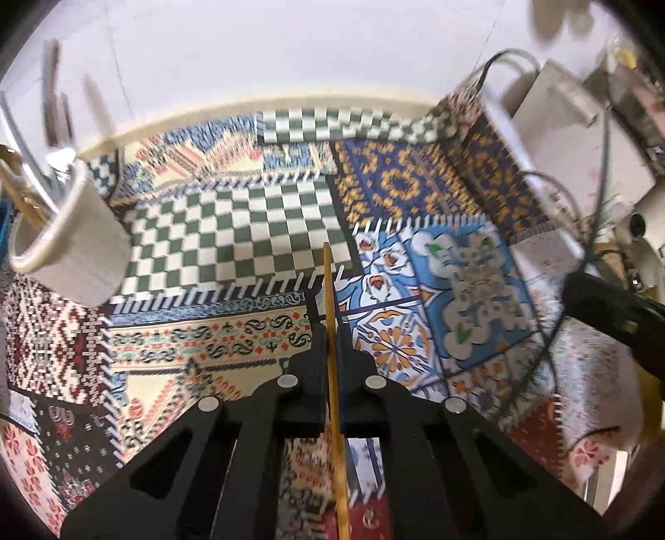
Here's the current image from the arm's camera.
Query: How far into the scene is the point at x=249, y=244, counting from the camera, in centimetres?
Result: Looks like 19.2 cm.
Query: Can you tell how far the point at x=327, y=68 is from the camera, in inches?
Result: Approximately 8.7 in.
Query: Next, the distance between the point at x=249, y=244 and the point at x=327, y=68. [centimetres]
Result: I get 21.7 cm.
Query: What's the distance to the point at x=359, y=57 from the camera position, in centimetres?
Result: Maybe 21.5 cm.
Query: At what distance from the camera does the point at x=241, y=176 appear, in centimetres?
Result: The camera is 22.3 cm from the point at x=241, y=176.
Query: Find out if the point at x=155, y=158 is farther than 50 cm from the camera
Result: No.
